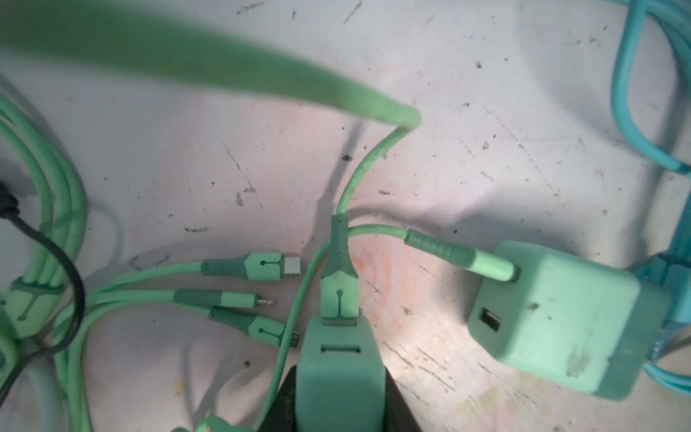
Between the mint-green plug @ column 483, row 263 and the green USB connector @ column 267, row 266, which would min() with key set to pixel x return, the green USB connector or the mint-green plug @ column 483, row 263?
the green USB connector

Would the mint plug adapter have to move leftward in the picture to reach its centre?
yes

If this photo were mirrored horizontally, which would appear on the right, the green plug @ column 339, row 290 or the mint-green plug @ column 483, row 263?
the green plug

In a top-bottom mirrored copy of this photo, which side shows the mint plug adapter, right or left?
right

